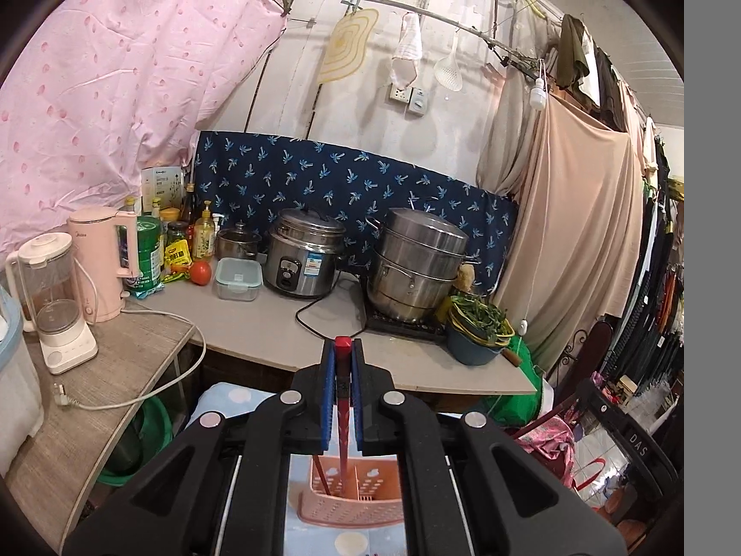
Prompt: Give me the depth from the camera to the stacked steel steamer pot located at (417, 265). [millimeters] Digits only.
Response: 720

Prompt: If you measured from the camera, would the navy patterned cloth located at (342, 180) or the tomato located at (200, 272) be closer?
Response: tomato

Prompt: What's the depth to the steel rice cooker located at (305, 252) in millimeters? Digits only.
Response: 780

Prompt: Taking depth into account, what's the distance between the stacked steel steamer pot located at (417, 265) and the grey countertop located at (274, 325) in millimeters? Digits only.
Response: 428

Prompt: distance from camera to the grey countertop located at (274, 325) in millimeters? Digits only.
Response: 685

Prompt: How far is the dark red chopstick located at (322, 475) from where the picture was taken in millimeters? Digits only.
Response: 262

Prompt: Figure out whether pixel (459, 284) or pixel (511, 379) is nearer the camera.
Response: pixel (511, 379)

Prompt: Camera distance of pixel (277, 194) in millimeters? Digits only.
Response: 1003

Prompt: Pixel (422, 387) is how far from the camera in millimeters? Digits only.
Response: 601

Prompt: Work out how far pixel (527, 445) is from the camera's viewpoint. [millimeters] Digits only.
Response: 698

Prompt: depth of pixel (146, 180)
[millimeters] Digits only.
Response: 704

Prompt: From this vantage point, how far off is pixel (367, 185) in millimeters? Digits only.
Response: 979

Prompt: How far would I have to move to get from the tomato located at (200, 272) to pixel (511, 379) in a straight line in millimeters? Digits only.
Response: 1068

